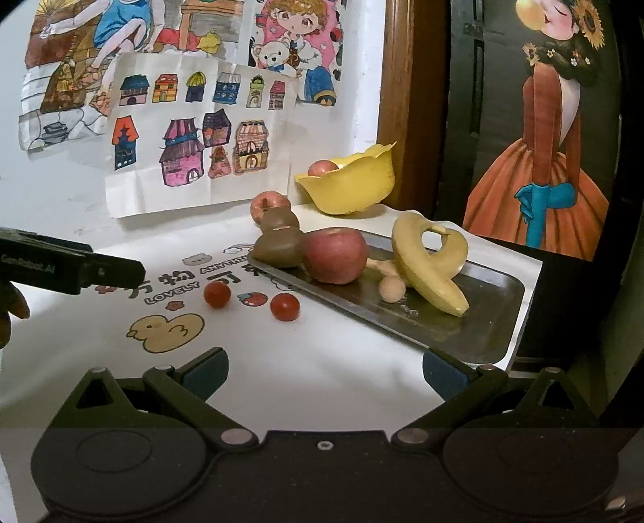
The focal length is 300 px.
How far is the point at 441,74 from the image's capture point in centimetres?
66.9

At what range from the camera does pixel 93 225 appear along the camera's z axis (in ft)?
1.129

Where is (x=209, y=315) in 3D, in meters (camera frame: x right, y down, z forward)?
(-0.106, 0.034, 0.260)

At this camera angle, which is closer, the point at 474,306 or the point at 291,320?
the point at 291,320

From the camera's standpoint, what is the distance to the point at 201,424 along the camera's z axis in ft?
0.189

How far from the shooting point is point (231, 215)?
1.717ft

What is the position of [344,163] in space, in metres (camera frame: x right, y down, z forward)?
(0.044, -0.261, 0.652)

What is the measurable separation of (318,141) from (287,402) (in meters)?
0.595

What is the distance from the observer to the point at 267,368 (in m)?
0.208

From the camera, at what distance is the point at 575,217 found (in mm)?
752

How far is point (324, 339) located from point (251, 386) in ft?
0.249

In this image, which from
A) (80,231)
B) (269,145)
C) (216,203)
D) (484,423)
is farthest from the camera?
(269,145)

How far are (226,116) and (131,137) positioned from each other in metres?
0.174

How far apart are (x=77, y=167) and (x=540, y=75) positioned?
1161 millimetres

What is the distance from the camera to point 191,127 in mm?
408

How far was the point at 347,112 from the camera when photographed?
66.1 centimetres

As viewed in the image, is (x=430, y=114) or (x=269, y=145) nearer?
(x=269, y=145)

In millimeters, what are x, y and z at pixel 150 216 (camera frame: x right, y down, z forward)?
(-276, -96, 410)

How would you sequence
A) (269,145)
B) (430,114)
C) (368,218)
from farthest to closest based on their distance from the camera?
(430,114)
(368,218)
(269,145)

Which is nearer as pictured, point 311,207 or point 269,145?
point 269,145

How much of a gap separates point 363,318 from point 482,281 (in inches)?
7.06

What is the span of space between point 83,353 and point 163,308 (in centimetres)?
9.4

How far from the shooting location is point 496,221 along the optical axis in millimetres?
836
